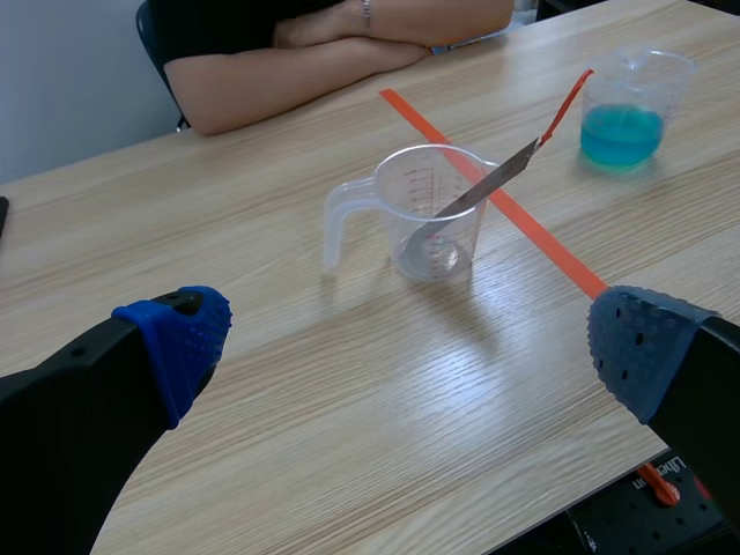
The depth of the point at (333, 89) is 24.7 in.
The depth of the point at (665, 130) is 17.7 in.
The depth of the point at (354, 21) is 24.6 in.
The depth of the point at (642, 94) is 17.0 in.
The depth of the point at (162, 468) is 12.3 in.
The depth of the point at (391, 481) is 11.5 in.
